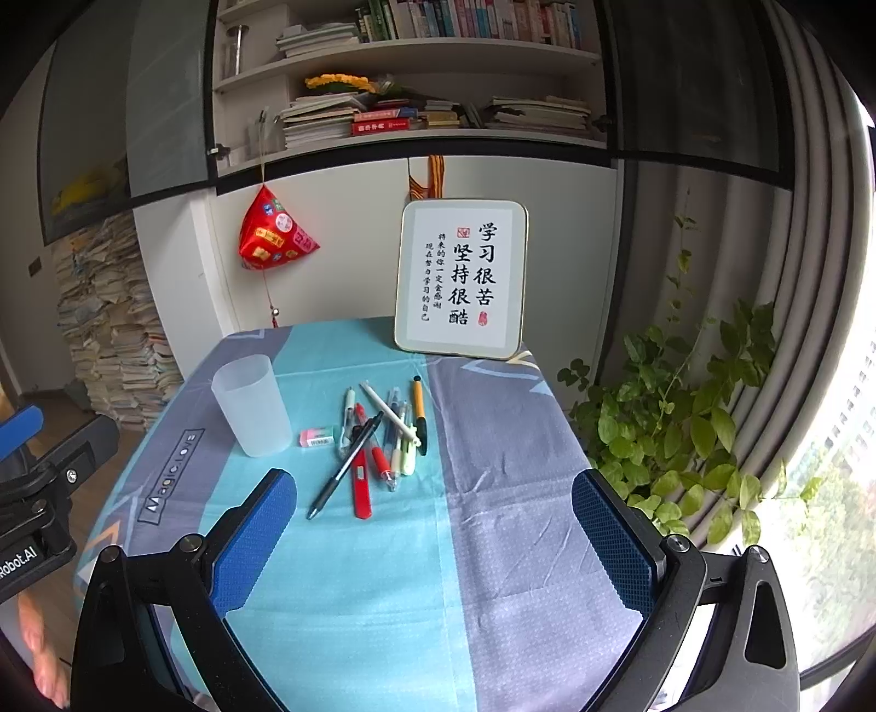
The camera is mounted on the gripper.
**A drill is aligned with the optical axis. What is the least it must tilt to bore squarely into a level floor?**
59°.

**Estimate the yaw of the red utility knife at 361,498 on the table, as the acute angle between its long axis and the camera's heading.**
12°.

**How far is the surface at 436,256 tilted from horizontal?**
65°.

